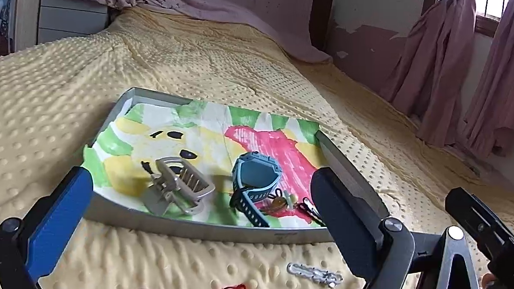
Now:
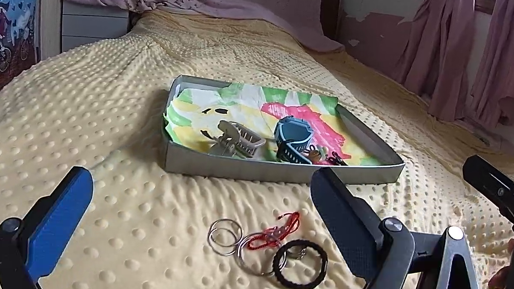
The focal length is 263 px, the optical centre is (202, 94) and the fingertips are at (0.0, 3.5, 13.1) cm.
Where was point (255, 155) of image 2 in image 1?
[201, 203]
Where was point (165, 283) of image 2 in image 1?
out of view
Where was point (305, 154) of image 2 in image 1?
[268, 202]
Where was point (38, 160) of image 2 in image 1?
out of view
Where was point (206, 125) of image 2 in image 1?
[150, 155]
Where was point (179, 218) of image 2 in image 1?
[85, 284]
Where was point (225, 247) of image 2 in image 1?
out of view
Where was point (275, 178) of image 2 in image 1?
[222, 238]
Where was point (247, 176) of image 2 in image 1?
[184, 233]
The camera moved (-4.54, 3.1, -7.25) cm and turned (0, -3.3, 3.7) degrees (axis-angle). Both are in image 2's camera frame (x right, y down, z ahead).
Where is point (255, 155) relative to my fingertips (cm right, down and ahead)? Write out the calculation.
Match in image 1: (201, 203)
Lens distortion: small
Without the rotation = (201, 203) rotated by (0, 3.3, -3.7) degrees = (223, 203)
Parallax in y = 203 - 155 = 48 px
Pixels from centre = 203 - 94 = 109 px
Depth = (focal length * move down - pixels from centre * move ahead) / parallax = (263 * 3.1 - 109 * (-7.25)) / 48 = (815.3 - (-790.25)) / 48 = 1605.55 / 48 = 33.4 cm
Right of the camera ~ 6.9 cm
Down from the camera ~ 8.0 cm
From the fingertips = (right, down, depth) - fingertips = (6.9, 8.0, 33.4) - (0.0, 3.5, 13.1) = (6.9, 4.5, 20.3) cm
Between the fingers? no
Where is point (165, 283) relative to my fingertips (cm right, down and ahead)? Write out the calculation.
Match in image 1: out of view, so can't triangulate
Depth ~ 15.5 cm
Right of the camera ~ -2.7 cm
Down from the camera ~ 13.8 cm
From the fingertips = (right, down, depth) - fingertips = (-2.7, 13.8, 15.5) - (0.0, 3.5, 13.1) = (-2.7, 10.3, 2.4) cm
Between the fingers? no
